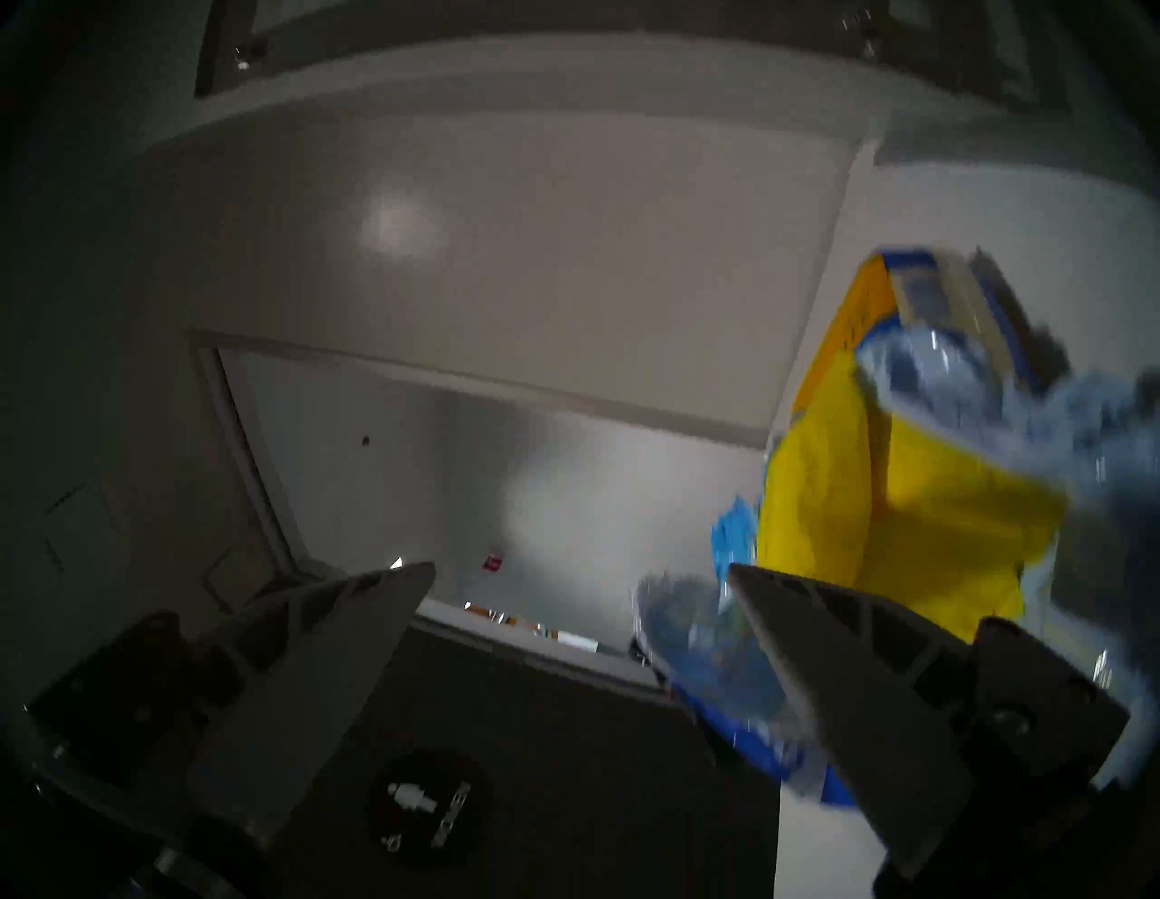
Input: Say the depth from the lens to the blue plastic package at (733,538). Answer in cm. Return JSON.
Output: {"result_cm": 21.4}
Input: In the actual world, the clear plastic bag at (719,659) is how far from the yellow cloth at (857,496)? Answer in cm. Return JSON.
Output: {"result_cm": 9.9}
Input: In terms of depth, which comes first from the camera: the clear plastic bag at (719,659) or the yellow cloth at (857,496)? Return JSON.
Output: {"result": "yellow cloth"}
